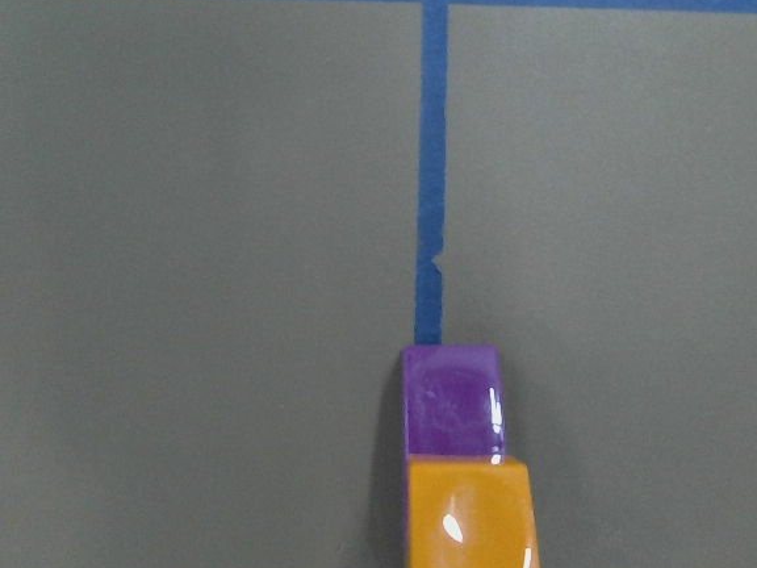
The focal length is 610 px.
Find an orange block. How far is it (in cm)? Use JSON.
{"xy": [471, 516], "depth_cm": 14.9}
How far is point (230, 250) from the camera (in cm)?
21.8
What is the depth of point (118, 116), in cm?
22.2
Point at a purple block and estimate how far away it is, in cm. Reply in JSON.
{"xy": [451, 381], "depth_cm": 18.6}
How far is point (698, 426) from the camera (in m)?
0.216
